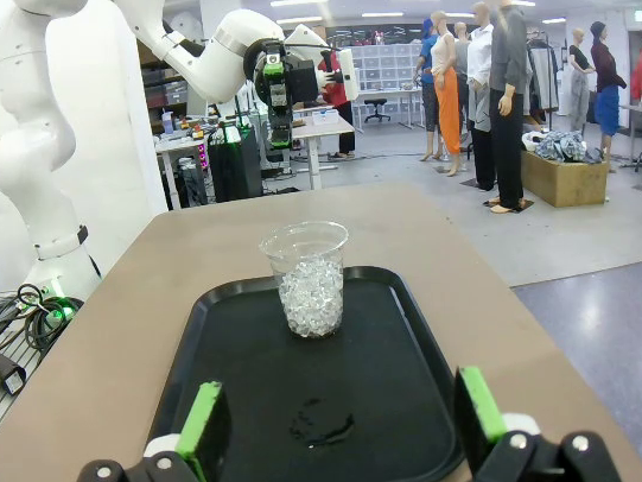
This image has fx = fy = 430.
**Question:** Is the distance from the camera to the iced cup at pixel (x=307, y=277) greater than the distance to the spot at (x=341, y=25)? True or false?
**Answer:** false

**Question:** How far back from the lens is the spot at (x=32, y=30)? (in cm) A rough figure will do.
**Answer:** 60 cm

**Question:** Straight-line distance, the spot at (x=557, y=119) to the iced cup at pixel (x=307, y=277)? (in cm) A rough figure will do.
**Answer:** 588 cm

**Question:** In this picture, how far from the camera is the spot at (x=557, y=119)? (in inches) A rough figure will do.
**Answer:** 199 in

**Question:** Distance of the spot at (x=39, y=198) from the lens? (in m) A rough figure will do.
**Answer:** 0.69 m

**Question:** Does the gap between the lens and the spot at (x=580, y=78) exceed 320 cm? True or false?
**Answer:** true

